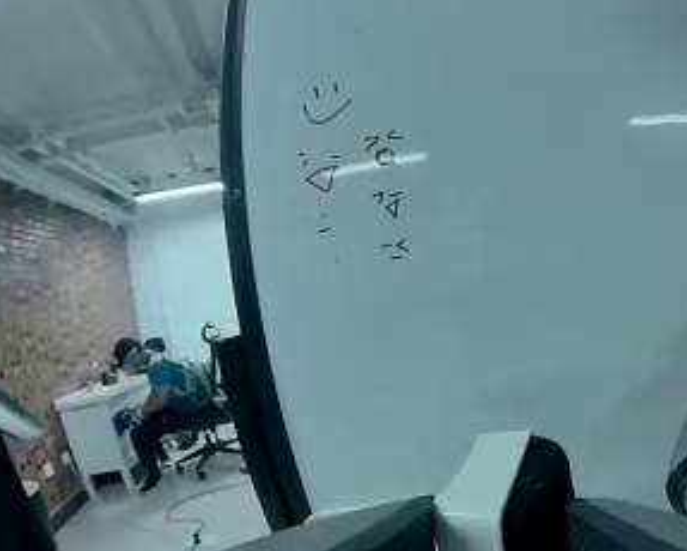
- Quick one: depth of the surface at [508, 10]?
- 0.274 meters.
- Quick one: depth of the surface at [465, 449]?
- 0.270 meters.
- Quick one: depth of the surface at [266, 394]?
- 0.306 meters.
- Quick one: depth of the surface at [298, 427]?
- 0.303 meters.
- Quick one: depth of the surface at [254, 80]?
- 0.322 meters.
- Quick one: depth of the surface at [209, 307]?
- 3.730 meters.
